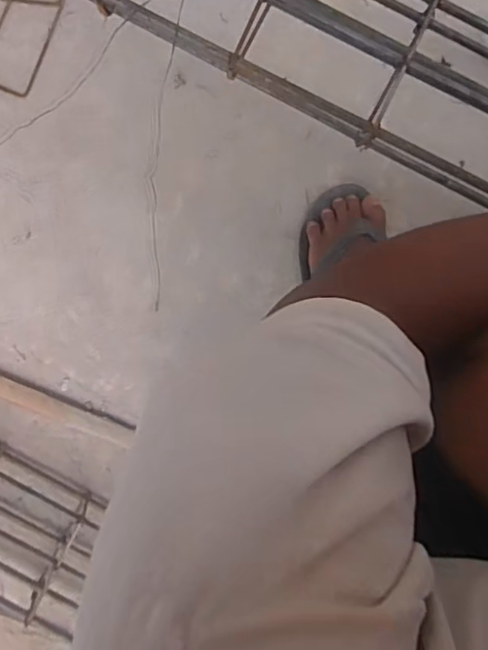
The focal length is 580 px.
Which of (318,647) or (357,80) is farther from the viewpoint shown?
(357,80)

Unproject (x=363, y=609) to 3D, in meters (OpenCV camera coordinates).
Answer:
(0.037, 0.086, 0.213)

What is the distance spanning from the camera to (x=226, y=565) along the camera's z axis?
199mm

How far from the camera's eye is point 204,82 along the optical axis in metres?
0.719

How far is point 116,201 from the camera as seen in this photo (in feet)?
2.443

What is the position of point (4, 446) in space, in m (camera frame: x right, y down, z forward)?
(-0.330, 0.155, 0.825)

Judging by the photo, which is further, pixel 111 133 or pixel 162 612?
pixel 111 133

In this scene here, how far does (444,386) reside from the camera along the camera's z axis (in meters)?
0.341

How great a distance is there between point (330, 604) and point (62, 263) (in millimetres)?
659

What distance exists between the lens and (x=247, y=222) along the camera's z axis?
776 mm

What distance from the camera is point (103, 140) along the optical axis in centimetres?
71.5

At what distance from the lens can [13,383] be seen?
2.664 feet

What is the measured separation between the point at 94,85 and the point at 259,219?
27.9 centimetres

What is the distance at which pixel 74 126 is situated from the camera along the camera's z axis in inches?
27.98

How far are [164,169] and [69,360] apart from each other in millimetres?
292

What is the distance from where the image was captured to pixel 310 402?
0.263m

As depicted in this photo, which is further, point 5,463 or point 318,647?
point 5,463

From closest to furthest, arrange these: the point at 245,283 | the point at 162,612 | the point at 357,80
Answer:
the point at 162,612, the point at 357,80, the point at 245,283

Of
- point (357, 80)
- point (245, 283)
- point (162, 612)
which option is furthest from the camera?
point (245, 283)

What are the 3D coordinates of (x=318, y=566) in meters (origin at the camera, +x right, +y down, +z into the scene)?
(0.023, 0.074, 0.212)

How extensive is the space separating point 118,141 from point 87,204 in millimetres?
96

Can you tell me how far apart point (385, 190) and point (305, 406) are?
0.577 m

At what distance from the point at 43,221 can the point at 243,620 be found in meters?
0.674
